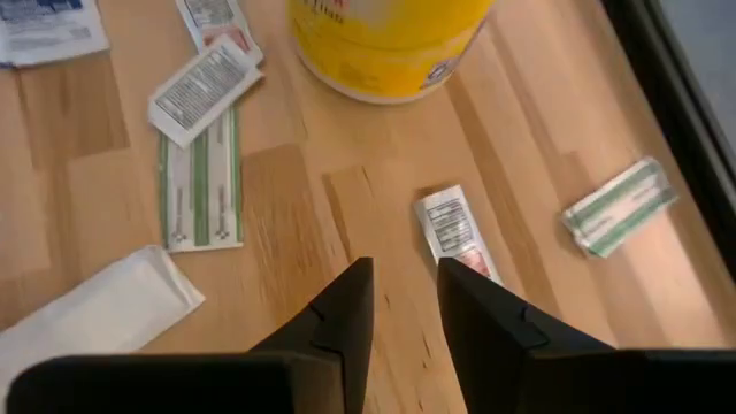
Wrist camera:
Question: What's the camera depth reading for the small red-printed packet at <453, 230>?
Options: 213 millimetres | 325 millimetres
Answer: 213 millimetres

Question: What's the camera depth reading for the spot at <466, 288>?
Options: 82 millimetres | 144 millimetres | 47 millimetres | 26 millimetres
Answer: 82 millimetres

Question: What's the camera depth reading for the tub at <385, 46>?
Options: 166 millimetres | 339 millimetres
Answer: 166 millimetres

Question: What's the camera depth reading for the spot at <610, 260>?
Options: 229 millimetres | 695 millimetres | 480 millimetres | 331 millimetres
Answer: 229 millimetres

